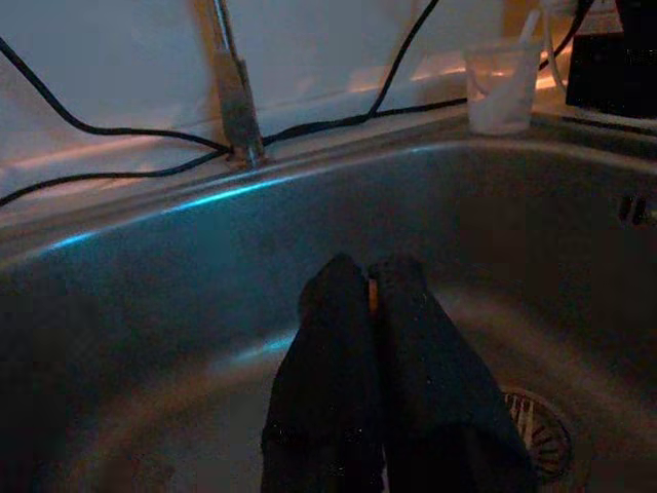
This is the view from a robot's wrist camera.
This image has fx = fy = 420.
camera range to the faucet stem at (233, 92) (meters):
0.33
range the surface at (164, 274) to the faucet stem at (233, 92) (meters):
0.16
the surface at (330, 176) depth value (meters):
0.37
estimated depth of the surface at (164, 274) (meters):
0.34
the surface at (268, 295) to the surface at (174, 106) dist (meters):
0.20
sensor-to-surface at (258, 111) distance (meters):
0.42
